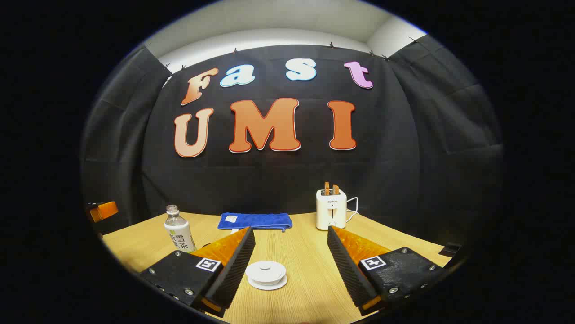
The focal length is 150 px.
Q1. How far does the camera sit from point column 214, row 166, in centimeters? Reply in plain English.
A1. From the viewpoint of this photo, point column 214, row 166 is 69.8cm away.

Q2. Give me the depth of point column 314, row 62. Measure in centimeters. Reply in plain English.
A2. The range from the camera to point column 314, row 62 is 73.5cm.

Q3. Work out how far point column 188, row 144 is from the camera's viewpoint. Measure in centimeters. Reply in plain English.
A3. The estimated depth of point column 188, row 144 from the camera is 69.1cm.

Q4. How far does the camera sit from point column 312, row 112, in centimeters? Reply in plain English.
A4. Relative to the camera, point column 312, row 112 sits at a depth of 73.0cm.

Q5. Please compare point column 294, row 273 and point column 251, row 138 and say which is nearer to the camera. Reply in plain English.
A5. Between point column 294, row 273 and point column 251, row 138, the one closer to the camera is point column 294, row 273.

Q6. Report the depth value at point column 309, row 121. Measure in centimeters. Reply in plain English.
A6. In camera coordinates, point column 309, row 121 has a depth of 73.0cm.

